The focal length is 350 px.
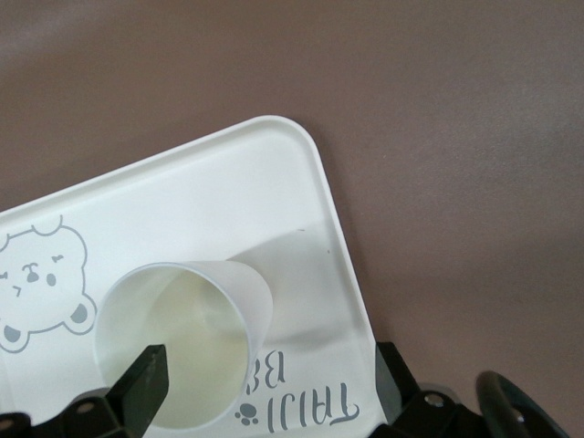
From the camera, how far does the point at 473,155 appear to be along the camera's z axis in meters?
0.210

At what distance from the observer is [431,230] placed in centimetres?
21.5

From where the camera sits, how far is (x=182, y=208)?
241 millimetres

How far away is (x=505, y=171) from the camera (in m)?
0.207

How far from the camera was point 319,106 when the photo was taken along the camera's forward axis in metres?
0.226

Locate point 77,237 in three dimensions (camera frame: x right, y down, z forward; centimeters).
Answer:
(-15.9, 1.3, 25.7)

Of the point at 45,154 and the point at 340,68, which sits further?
the point at 45,154

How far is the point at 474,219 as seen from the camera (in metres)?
0.210

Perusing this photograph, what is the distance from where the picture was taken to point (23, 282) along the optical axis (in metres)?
0.266

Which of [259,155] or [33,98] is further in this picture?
[33,98]

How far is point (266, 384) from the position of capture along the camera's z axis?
23.3 centimetres

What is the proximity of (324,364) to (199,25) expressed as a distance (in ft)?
0.794

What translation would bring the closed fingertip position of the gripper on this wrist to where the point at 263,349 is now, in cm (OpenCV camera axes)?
(-1.0, 2.6, 7.0)

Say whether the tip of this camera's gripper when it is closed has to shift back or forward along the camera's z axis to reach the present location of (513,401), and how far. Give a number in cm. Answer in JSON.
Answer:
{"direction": "back", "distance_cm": 6.3}

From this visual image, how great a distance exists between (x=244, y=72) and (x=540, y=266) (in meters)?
0.219

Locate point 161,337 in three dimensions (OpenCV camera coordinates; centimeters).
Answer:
(-7.5, 6.6, 19.8)

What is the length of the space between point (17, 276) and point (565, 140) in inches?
15.09

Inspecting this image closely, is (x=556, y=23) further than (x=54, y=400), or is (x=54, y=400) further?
(x=54, y=400)

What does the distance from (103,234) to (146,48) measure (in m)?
0.135

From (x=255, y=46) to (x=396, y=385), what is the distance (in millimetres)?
215

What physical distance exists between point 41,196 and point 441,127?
288 millimetres

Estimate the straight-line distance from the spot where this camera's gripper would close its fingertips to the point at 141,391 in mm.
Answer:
59

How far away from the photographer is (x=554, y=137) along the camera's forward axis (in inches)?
7.95

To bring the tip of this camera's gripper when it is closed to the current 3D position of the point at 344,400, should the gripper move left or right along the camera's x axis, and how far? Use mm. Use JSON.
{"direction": "right", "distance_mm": 43}

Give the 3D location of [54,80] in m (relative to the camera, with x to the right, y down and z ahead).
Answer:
(-0.179, -0.104, 0.261)
